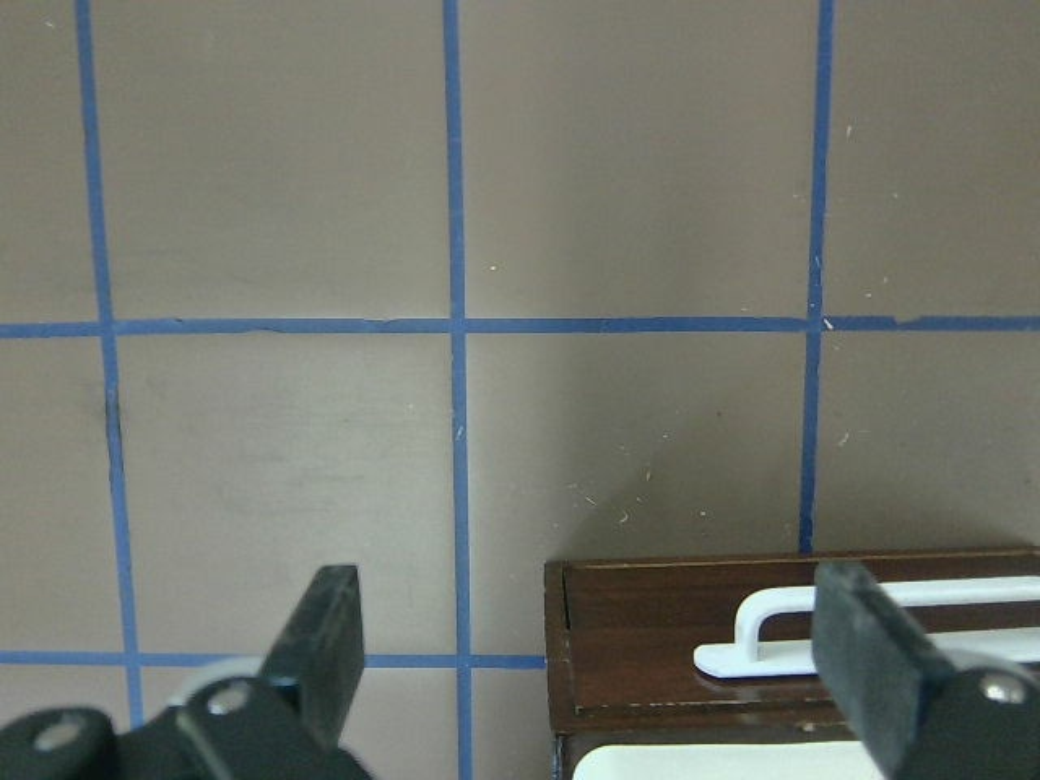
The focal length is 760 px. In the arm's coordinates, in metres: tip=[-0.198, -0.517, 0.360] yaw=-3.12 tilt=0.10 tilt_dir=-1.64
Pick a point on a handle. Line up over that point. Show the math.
Handle: pixel (749, 657)
Spot straight below the gripper: (557, 389)
Gap right in the image ≈ 0.087 m
Gap up in the image ≈ -0.111 m
Image right, in the arm's axes = (cos(yaw), sin(yaw)) = (cos(-3.12), sin(-3.12)) = (-1.000, -0.022)
Image up, in the arm's axes = (-sin(yaw), cos(yaw)) = (0.022, -1.000)
Move = gap right × image right + gap up × image up = 0.087 × (-1.000, -0.022) + (-0.111) × (0.022, -1.000) = (-0.089, 0.109) m
Goal = tip + move = (-0.198, -0.517) + (-0.089, 0.109) = (-0.287, -0.408) m
Distance to move = √((-0.089)² + 0.109²) = 0.141 m
Lined up already (within 0.02 m)? 0.141 ≥ 0.02, so no
